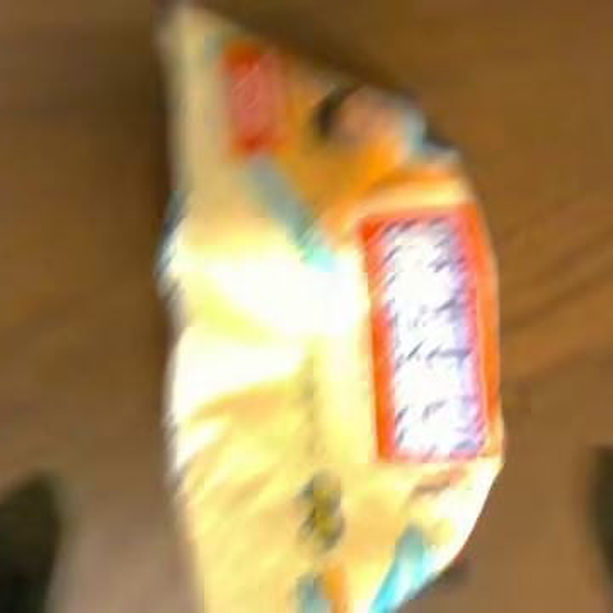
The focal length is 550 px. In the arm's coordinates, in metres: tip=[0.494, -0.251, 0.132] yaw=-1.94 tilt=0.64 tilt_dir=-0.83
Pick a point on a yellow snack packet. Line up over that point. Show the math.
Yellow snack packet: pixel (307, 368)
Where the gripper would land: (204, 434)
Gap right in the picture ≈ 0.032 m
Gap up in the picture ≈ 0.026 m
Picture right, in the arm's axes = (cos(yaw), sin(yaw)) = (cos(-1.94), sin(-1.94)) = (-0.361, -0.933)
Picture up, in the arm's axes = (-sin(yaw), cos(yaw)) = (0.933, -0.361)
Move = gap right × picture right + gap up × picture up = 0.032 × (-0.361, -0.933) + 0.026 × (0.933, -0.361) = (0.013, -0.039) m
New position = tip + move = (0.494, -0.251) + (0.013, -0.039) = (0.507, -0.290) m
Length of the move = √(0.013² + (-0.039)²) = 0.041 m
Lined up to begin with (within 0.02 m)? 0.041 ≥ 0.02, so no
